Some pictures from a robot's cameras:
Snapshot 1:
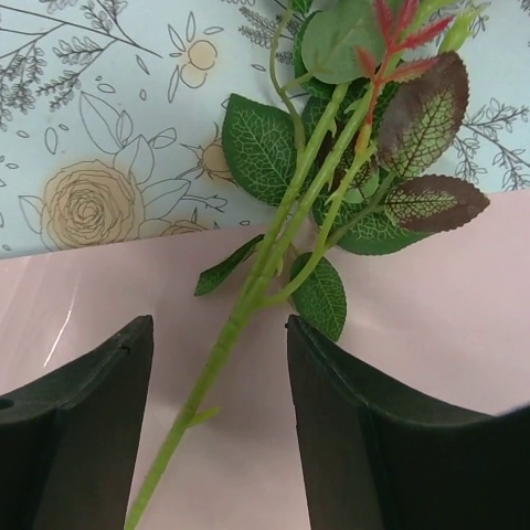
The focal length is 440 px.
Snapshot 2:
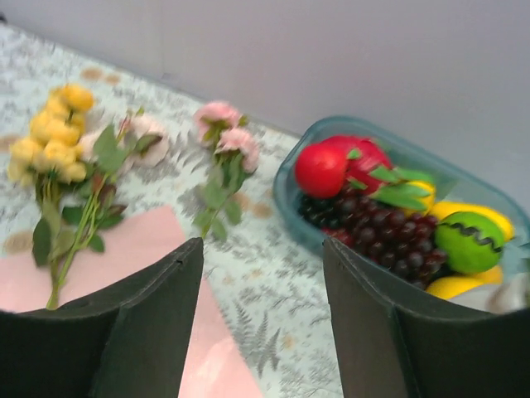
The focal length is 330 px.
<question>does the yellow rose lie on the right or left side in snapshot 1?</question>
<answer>left</answer>
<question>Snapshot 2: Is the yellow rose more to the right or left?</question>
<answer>left</answer>
